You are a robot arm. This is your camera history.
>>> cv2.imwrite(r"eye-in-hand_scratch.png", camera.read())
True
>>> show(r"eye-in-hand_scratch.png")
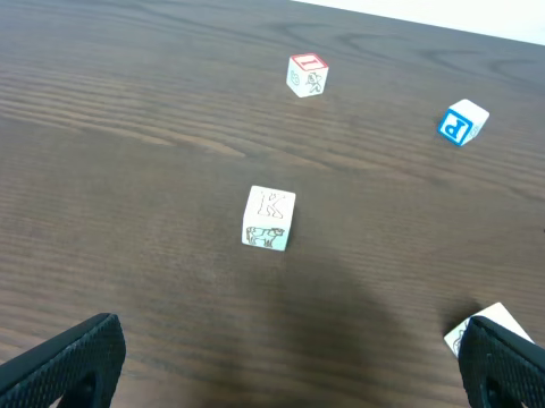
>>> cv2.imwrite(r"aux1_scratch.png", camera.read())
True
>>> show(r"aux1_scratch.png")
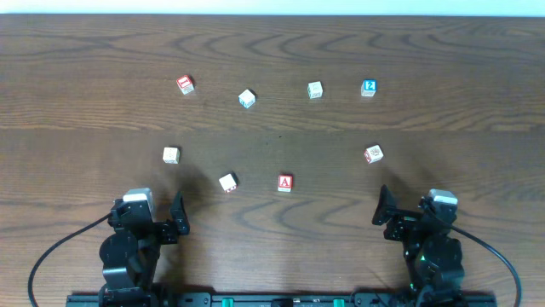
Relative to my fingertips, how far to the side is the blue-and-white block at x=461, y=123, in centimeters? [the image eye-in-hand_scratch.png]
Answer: 16.3 right
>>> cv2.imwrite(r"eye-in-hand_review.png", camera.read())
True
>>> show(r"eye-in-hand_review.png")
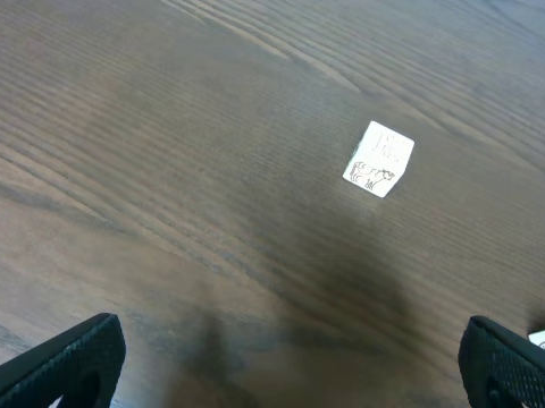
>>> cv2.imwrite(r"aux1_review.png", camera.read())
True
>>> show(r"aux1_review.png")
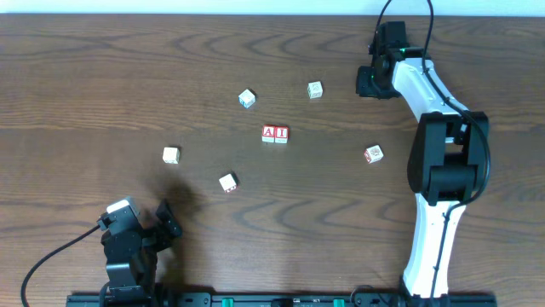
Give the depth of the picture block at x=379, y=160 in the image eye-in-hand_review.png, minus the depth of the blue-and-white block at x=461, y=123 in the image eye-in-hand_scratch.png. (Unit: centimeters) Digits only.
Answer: -13.0
